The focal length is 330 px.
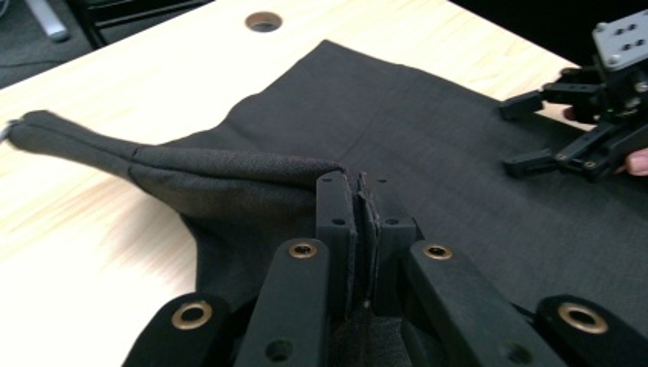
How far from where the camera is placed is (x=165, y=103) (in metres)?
0.354

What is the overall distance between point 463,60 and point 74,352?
1.592 feet

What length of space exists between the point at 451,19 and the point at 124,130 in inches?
17.62

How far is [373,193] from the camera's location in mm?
101

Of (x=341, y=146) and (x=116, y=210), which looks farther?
(x=341, y=146)

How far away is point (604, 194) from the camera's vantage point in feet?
1.029

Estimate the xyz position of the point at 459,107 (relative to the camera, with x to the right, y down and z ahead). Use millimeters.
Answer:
(152, -86, 373)

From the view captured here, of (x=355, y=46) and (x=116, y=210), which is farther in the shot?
(x=355, y=46)

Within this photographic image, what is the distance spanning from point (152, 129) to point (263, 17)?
0.749ft

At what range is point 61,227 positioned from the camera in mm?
272

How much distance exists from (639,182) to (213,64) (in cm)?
46.5

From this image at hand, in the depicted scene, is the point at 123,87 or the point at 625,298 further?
the point at 123,87

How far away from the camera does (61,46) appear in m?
1.329

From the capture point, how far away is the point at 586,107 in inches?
12.48

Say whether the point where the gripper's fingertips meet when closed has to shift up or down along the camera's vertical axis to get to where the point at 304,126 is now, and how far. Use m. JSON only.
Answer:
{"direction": "up", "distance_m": 0.067}

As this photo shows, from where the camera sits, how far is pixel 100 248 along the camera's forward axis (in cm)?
26.4

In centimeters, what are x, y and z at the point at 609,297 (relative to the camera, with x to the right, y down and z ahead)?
(22.6, 9.0, 26.1)

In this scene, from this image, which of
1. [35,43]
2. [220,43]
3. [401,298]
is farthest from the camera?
[35,43]

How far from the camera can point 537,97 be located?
343 millimetres

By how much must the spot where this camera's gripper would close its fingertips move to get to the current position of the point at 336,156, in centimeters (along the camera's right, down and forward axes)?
(0.3, -3.4, 21.2)

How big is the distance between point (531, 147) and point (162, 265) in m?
0.370

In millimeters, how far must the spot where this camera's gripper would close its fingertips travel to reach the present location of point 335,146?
225

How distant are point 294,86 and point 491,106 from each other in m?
0.226

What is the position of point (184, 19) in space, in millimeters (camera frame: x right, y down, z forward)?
(-187, -219, 439)

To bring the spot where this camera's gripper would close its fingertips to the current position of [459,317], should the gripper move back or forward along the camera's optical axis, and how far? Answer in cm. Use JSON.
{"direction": "back", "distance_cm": 6.0}

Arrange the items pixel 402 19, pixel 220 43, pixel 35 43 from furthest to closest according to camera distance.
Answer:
1. pixel 35 43
2. pixel 402 19
3. pixel 220 43

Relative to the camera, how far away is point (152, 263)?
0.853 feet
